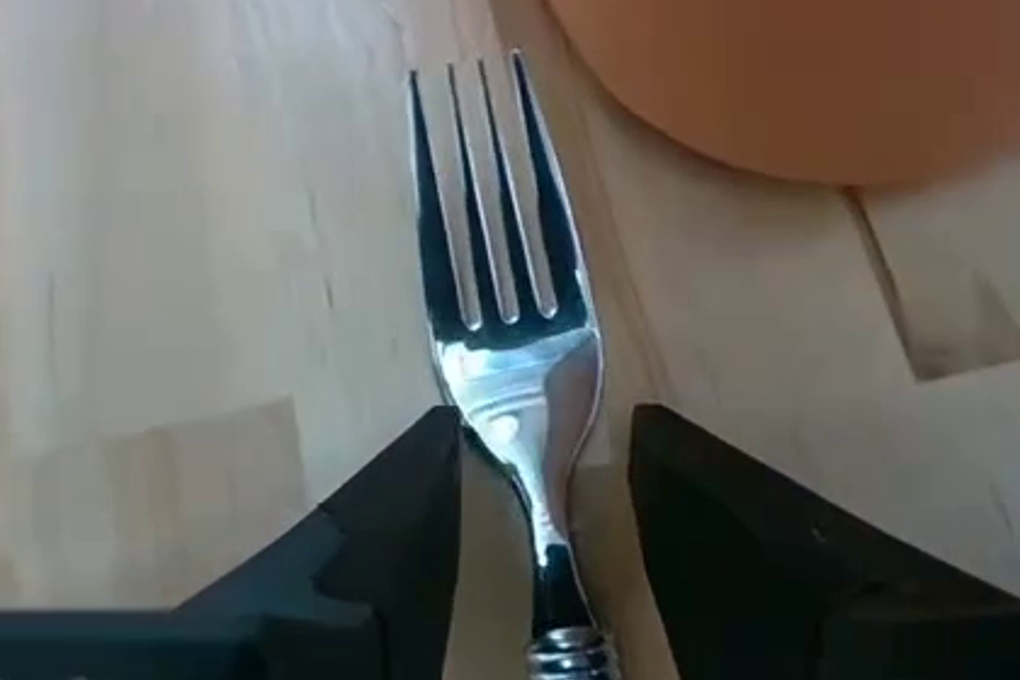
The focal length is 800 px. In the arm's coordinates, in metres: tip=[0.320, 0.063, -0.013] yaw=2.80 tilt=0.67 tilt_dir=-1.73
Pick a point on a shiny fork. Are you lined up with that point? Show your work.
Shiny fork: pixel (518, 363)
Spot straight below the gripper: (561, 451)
Gap right in the picture ≈ -0.005 m
Gap up in the picture ≈ 0.010 m
Picture right, in the arm's axes = (cos(yaw), sin(yaw)) = (cos(2.80), sin(2.80)) = (-0.942, 0.335)
Picture up, in the arm's axes = (-sin(yaw), cos(yaw)) = (-0.335, -0.942)
Move = gap right × picture right + gap up × picture up = -0.005 × (-0.942, 0.335) + 0.010 × (-0.335, -0.942) = (0.001, -0.011) m
New position = tip + move = (0.320, 0.063) + (0.001, -0.011) = (0.321, 0.052) m
Length of the move = √(0.001² + (-0.011)²) = 0.011 m
Lined up (within 0.02 m)? 0.011 < 0.02, so yes
